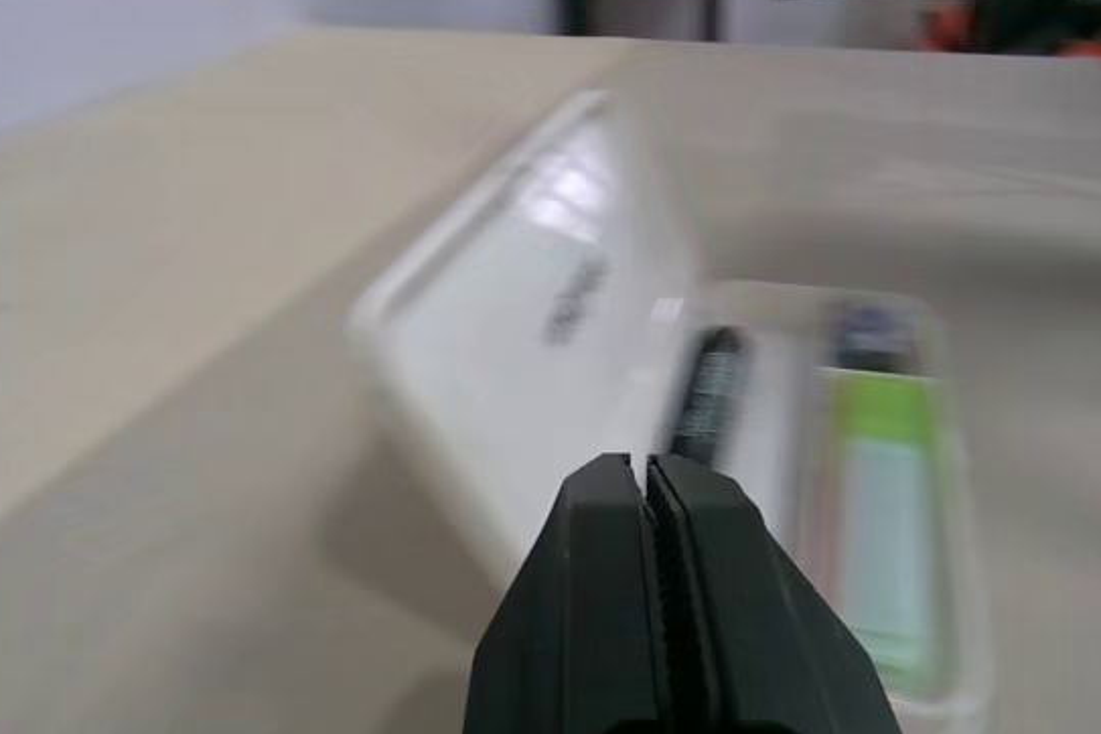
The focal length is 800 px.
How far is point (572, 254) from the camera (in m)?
0.238
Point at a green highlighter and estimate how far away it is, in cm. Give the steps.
Location: (885, 449)
Endpoints: (838, 534), (936, 532)
Size in the image = √((936 − 838)² + (534 − 532)²) = 98 px
Actual size ≈ 2.9 cm
Distance from the camera = focal length × actual size / size in the image = 800 × 2.9 / 98 = 23.7 cm
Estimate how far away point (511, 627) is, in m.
0.068
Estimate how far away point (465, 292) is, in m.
0.188
